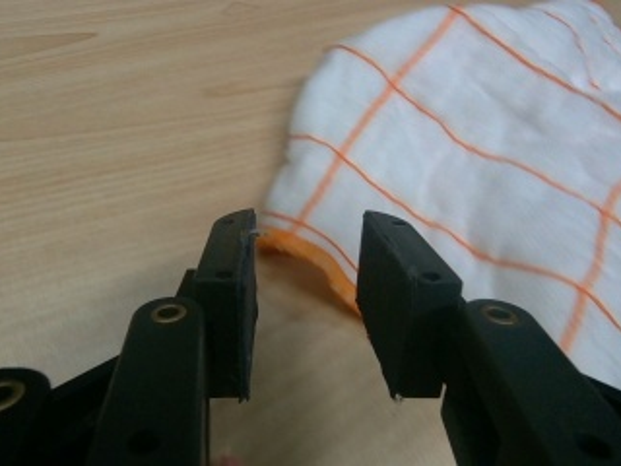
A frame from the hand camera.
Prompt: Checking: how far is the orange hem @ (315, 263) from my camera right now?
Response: The depth is 0.140 metres.

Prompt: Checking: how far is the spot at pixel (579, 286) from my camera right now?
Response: The depth is 0.163 metres.

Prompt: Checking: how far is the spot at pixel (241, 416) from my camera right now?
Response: The depth is 0.116 metres.

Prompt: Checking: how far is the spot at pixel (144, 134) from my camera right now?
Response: The depth is 0.161 metres.

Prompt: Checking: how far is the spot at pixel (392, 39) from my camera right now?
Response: The depth is 0.194 metres.

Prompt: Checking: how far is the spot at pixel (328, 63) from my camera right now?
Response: The depth is 0.186 metres.

